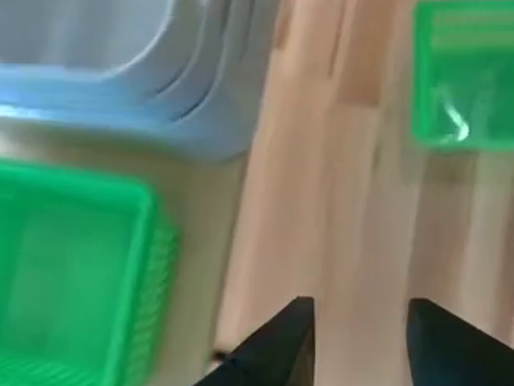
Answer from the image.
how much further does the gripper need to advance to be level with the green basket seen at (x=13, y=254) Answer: approx. 15.7 centimeters
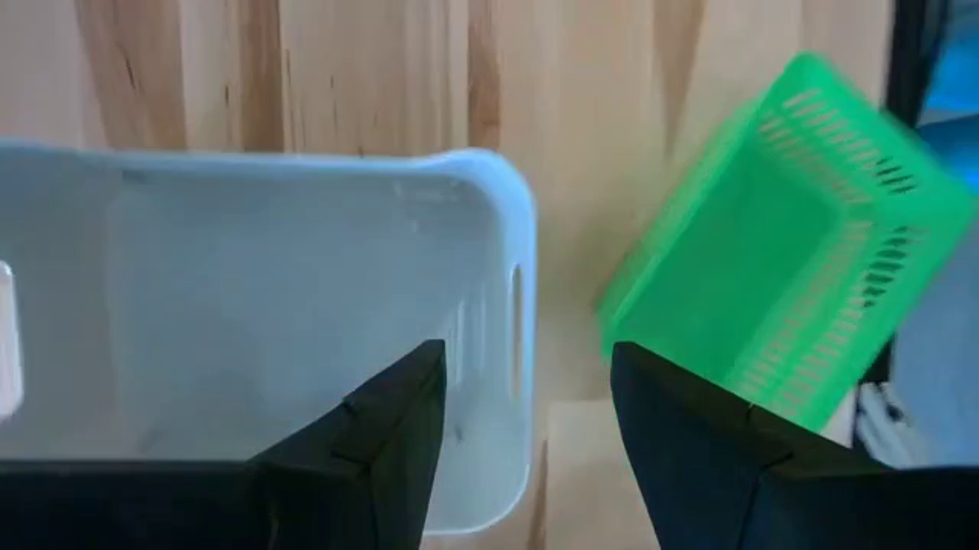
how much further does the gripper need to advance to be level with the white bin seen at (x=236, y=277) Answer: approx. 13.0 centimeters
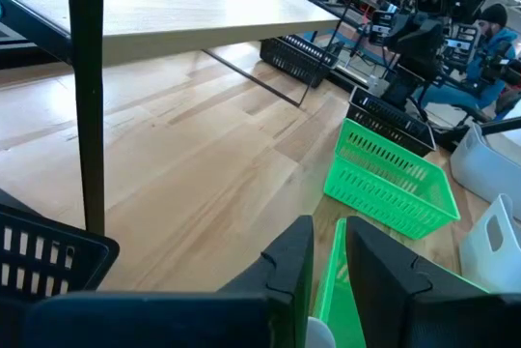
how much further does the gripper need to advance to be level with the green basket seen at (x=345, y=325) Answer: approx. 9.0 centimeters
